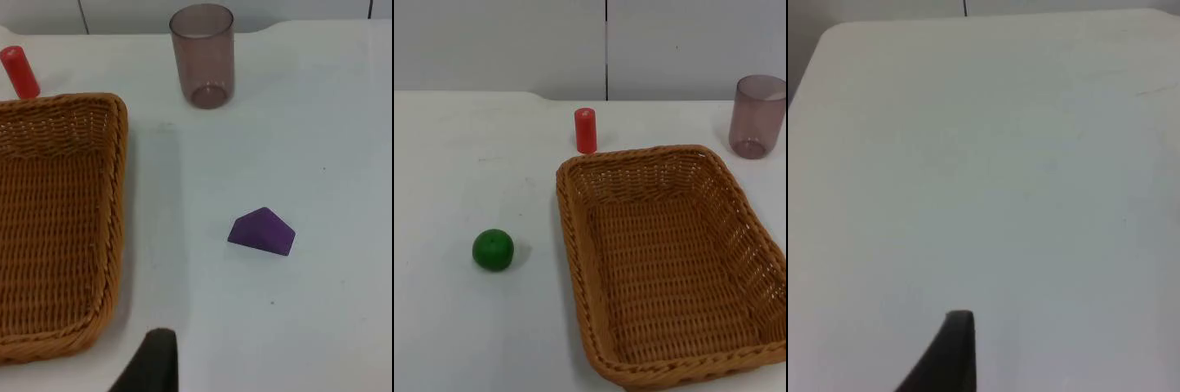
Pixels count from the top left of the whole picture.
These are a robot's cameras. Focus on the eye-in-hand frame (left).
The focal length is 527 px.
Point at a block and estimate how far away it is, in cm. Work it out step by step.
Pixel: (261, 231)
Endpoints: (234, 221), (294, 236)
Apparent size = sqrt((294 - 234)**2 + (236 - 221)**2) = 62 px
Real size ~ 5.6 cm
Depth = focal length * real size / apparent size = 527 * 5.6 / 62 = 47.6 cm
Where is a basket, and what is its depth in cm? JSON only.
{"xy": [110, 217], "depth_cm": 44.8}
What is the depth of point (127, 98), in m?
0.66
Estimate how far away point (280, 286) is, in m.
0.45
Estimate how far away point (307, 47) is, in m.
0.70
